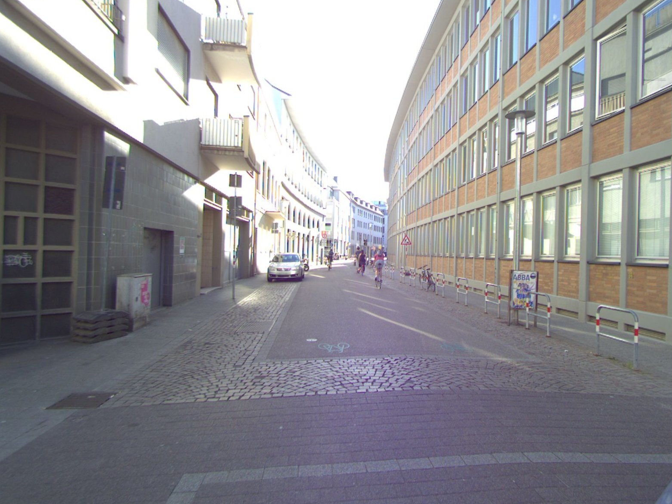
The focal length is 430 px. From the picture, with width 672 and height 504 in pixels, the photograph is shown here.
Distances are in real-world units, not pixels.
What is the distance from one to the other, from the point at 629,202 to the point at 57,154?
1091 centimetres

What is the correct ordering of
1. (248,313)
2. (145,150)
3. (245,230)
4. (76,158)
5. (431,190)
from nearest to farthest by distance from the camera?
(76,158) < (145,150) < (248,313) < (245,230) < (431,190)

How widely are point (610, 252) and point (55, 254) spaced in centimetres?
1118

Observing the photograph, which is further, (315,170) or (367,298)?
(315,170)

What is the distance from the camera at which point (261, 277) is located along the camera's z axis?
23942 mm

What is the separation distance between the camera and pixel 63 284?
7.44m

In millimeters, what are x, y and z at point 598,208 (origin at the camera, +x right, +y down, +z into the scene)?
(6281, -1014, 9893)

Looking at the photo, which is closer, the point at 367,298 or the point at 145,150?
the point at 145,150

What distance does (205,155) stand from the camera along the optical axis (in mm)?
13765

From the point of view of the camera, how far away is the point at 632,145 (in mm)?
8696

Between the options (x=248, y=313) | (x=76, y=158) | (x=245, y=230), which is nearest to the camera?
(x=76, y=158)

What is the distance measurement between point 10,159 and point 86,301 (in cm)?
243

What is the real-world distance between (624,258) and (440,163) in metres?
15.8

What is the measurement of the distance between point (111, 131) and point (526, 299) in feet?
30.1

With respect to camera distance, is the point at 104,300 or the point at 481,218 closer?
the point at 104,300

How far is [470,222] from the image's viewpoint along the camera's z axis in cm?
1883

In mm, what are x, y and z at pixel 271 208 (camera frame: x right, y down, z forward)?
(-4910, -3203, 33300)

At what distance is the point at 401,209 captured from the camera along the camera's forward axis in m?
40.4

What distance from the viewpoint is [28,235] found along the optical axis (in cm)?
704

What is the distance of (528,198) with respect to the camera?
1333cm

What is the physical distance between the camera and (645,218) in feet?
28.0

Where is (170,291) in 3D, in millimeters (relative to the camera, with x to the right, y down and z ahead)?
(-4320, 981, 11461)

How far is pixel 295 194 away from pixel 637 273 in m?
43.7
